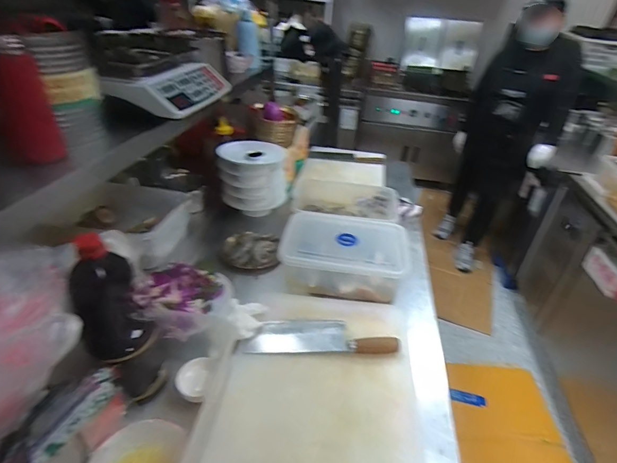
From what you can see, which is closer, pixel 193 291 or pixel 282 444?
pixel 282 444

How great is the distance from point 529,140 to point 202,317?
1932 mm

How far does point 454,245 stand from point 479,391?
1.064m

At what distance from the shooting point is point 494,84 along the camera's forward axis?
192.6 cm

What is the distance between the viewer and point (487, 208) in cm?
212.4

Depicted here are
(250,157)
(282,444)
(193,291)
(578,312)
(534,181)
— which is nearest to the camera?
(282,444)

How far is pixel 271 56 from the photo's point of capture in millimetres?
1331

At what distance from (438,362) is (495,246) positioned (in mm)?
1686

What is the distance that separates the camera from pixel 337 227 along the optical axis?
903 mm

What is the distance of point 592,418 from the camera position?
1268 mm

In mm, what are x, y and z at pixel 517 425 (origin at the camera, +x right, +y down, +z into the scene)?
(817, 754, 1352)

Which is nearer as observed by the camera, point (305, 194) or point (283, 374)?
point (283, 374)

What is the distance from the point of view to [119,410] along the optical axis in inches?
22.17

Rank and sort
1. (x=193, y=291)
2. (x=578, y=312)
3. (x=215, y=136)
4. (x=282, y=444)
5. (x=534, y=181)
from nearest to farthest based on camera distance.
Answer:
(x=282, y=444) → (x=193, y=291) → (x=215, y=136) → (x=578, y=312) → (x=534, y=181)

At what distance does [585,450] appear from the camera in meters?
1.251

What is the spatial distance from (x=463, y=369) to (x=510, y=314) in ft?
1.974

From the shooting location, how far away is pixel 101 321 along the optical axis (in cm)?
56.0

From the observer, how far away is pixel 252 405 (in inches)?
23.93

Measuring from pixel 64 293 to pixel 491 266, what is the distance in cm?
219.5

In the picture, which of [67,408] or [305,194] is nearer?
[67,408]

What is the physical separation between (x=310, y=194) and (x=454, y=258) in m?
1.536

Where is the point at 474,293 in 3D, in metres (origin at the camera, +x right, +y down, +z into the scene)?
(0.855, 0.317, 1.791)

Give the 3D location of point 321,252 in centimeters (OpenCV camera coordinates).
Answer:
(3.2, 5.0, 85.2)
